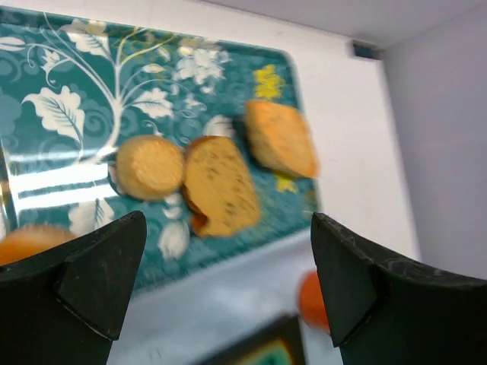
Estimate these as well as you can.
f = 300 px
Question: How far does the arm still need to advance before the fingertips are even with the toast located at x=218, y=192 (inches)? Round it. Answer in JSON.
Answer: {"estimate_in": 5}

Question: Suppose you drive the end effector forward by 9 inches. Would you still come up short of the teal floral-patterned tray located at x=87, y=85? Answer in JSON.
Answer: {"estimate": false}

Question: The toast located at x=218, y=192 on the left side of the tool? Answer in JSON.
Answer: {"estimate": true}

Question: Left or right: which way must the jaws travel to line up with the teal floral-patterned tray located at x=87, y=85? Answer in JSON.
Answer: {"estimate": "left"}

